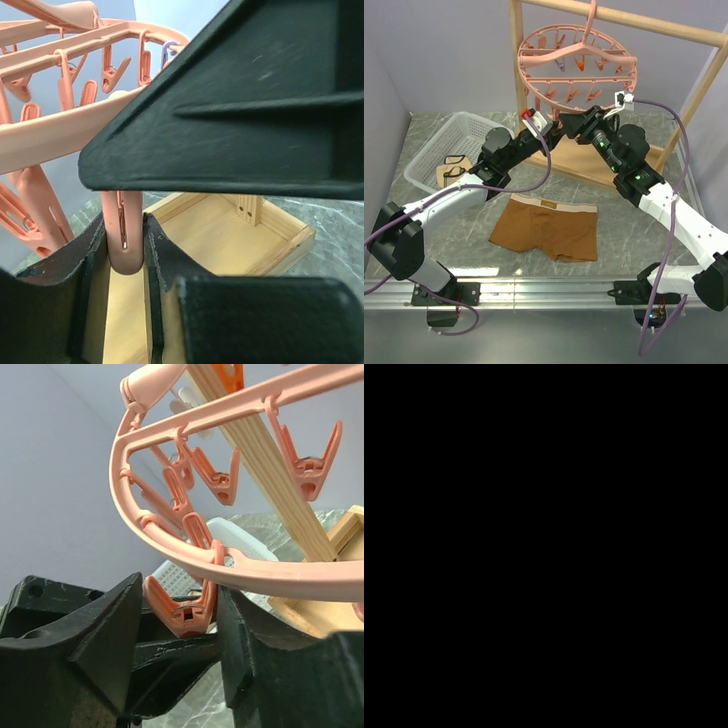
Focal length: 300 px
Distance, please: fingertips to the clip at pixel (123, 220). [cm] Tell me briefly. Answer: From the fingertips, the distance to the clip at pixel (123, 220) comes to 3.6 cm.
